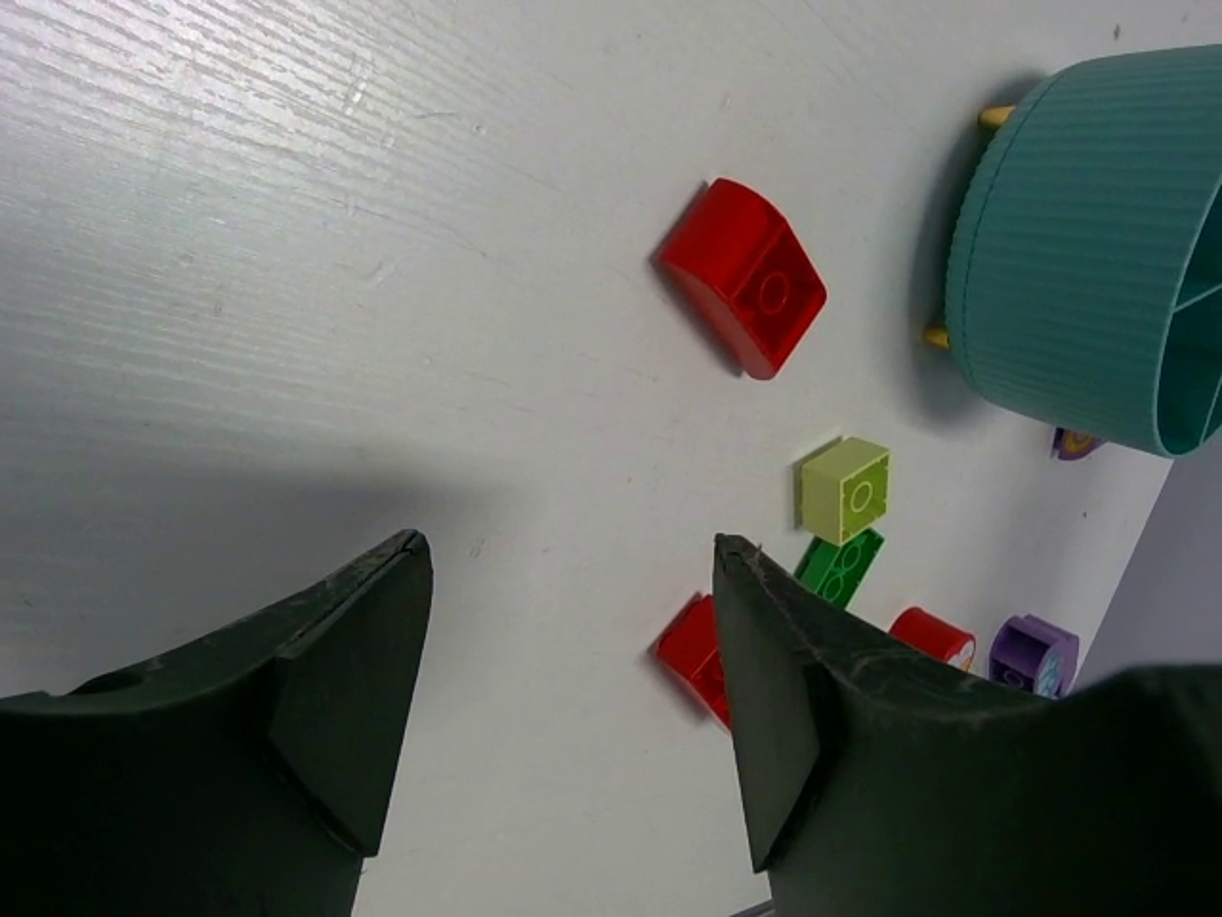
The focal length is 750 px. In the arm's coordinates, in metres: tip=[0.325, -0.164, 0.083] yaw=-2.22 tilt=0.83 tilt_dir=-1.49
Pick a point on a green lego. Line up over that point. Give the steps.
Green lego: at (829, 572)
Where the gripper would land: (414, 454)
Gap right in the image ≈ 0.183 m
Gap up in the image ≈ -0.094 m
Image right, in the arm's axes = (cos(yaw), sin(yaw)) = (cos(-2.22), sin(-2.22)) = (-0.605, -0.797)
Image up, in the arm's axes = (-sin(yaw), cos(yaw)) = (0.797, -0.605)
Move = gap right · image right + gap up · image up = 0.183 · (-0.605, -0.797) + (-0.094) · (0.797, -0.605) = (-0.186, -0.089) m
Goal = tip + move = (0.325, -0.164) + (-0.186, -0.089) = (0.139, -0.253) m
Length of the move = √((-0.186)² + (-0.089)²) = 0.206 m
Lined up already (within 0.02 m)? 0.206 ≥ 0.02, so no
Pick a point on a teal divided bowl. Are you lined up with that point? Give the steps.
Teal divided bowl: at (1083, 276)
Where the gripper would land: (414, 454)
Gap right in the image ≈ 0.212 m
Gap up in the image ≈ 0.038 m
Image right, in the arm's axes = (cos(yaw), sin(yaw)) = (cos(-2.22), sin(-2.22)) = (-0.605, -0.797)
Image up, in the arm's axes = (-sin(yaw), cos(yaw)) = (0.797, -0.605)
Move = gap right · image right + gap up · image up = 0.212 · (-0.605, -0.797) + 0.038 · (0.797, -0.605) = (-0.098, -0.192) m
Goal = tip + move = (0.325, -0.164) + (-0.098, -0.192) = (0.227, -0.356) m
Length of the move = √((-0.098)² + (-0.192)²) = 0.216 m
Lined up (within 0.02 m)? 0.216 ≥ 0.02, so no
